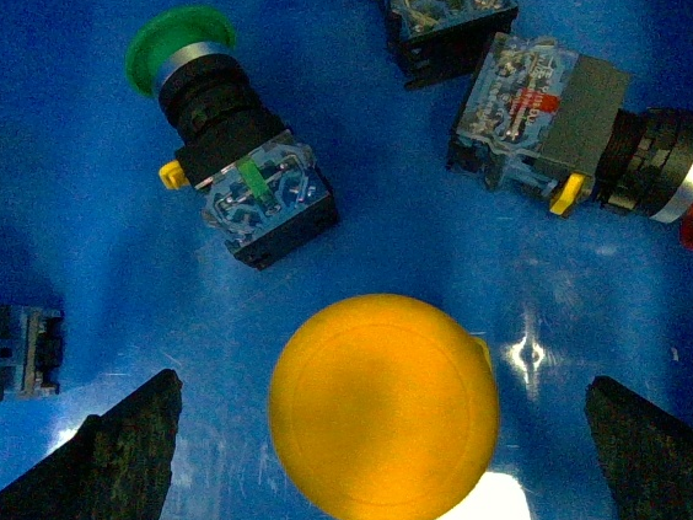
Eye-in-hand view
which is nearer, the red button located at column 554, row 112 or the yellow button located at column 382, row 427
The yellow button

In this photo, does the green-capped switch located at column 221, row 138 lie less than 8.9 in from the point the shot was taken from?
Yes

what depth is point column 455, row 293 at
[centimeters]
Approx. 15.8 cm

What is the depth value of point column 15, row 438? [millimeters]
Approx. 159 mm

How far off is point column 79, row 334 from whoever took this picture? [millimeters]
Approx. 166 mm

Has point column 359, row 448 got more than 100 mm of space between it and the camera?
No

